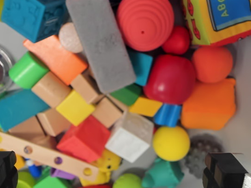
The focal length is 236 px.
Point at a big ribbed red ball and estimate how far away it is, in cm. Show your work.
Pixel: (145, 19)
Edges: (120, 29), (172, 9)
Apparent size = √((172 - 120)² + (29 - 9)²) = 56 px
Real size ≈ 7.2 cm
Distance = focal length × real size / apparent size = 236 × 7.2 / 56 = 30.3 cm
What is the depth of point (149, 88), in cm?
34.4
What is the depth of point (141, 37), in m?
0.301
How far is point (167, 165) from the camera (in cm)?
40.2
